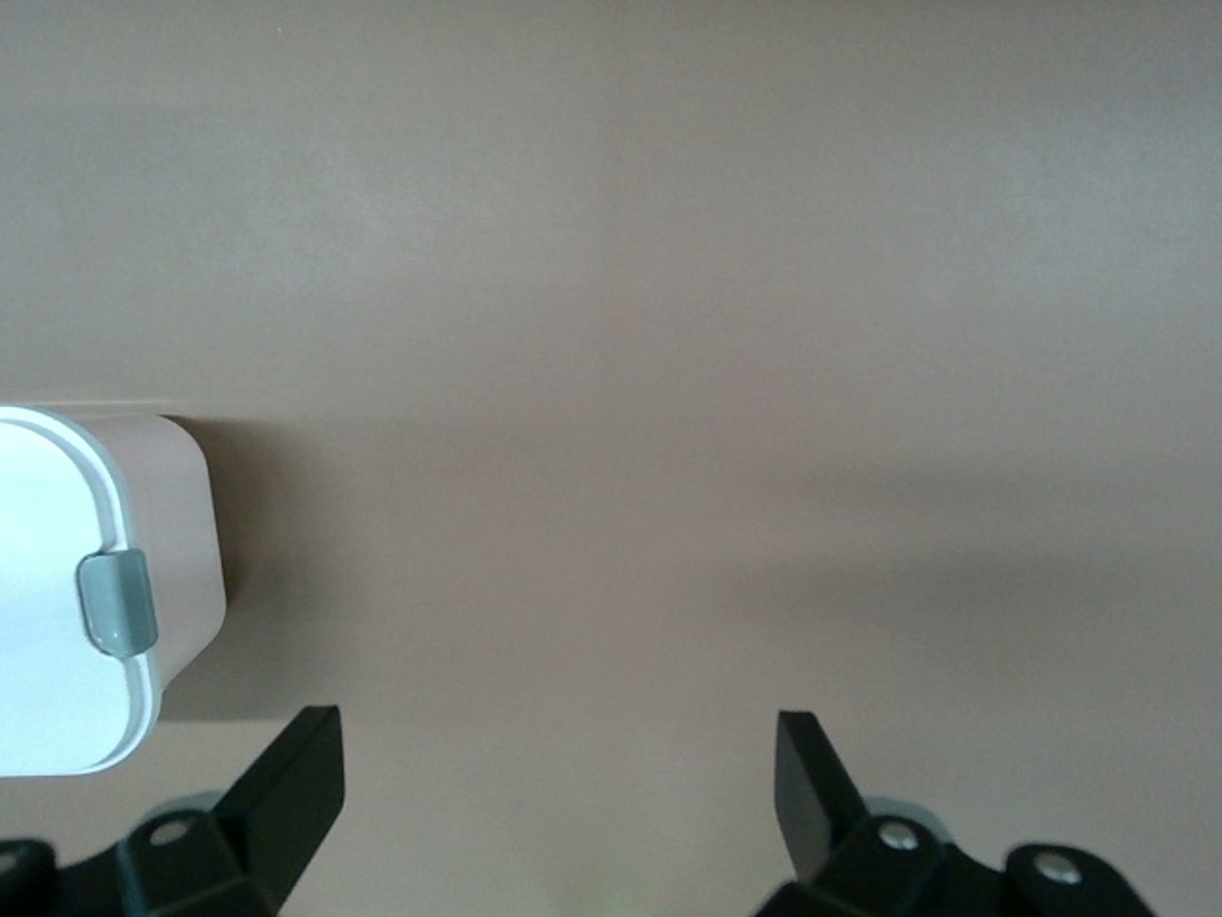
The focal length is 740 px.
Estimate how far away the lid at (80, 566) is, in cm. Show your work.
Real span: about 22.0 cm
Endpoints: (80, 428), (80, 772)
Span in the image = 772 - 428 = 344 px
Distance = focal length * real span / span in the image = 740 * 22.0 / 344 = 47.3 cm
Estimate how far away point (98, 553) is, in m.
0.436
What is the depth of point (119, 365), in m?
0.566
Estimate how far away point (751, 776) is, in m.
0.622
